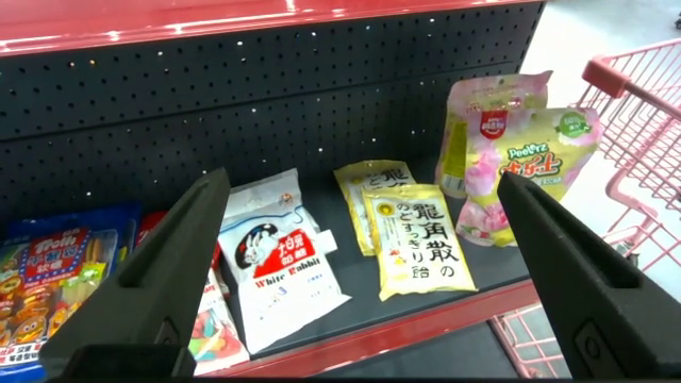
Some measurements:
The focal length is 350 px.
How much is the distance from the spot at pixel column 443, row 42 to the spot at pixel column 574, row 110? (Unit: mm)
Approx. 212 mm.
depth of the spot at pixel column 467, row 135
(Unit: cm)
Approx. 44.9 cm.
